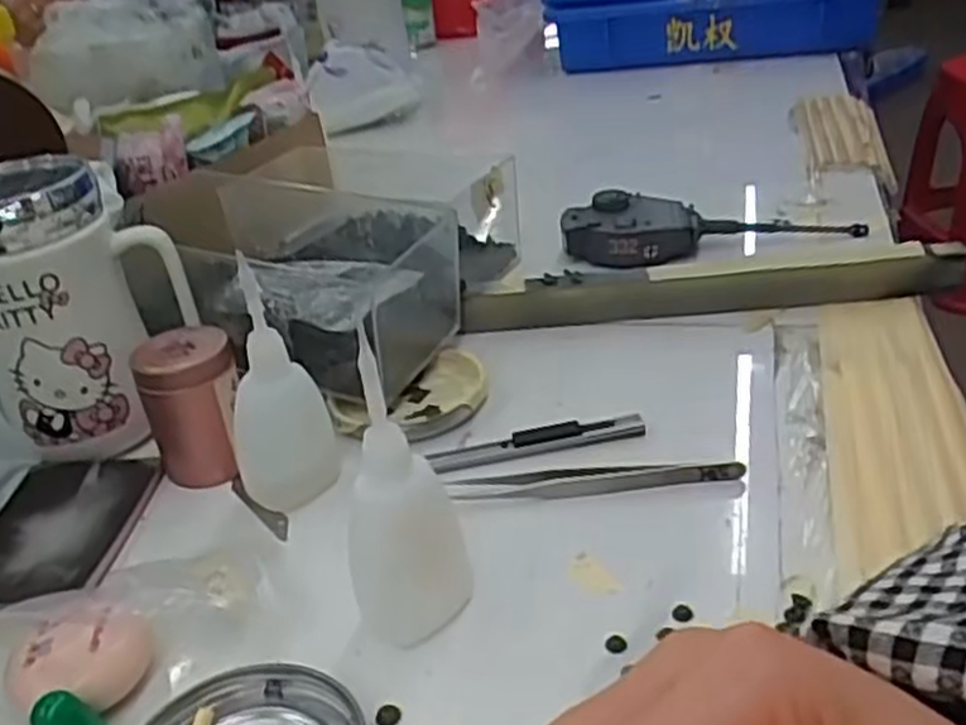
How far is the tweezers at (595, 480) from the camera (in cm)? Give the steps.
Edge pixels: (449, 493), (746, 467)
Actual size across the view ~ 12.9 cm
Size in pixels = sqrt((746 - 449)**2 + (493 - 467)**2) = 298 px
Focal length ~ 930 px
Depth = focal length * actual size / size in pixels = 930 * 12.9 / 298 = 40.3 cm
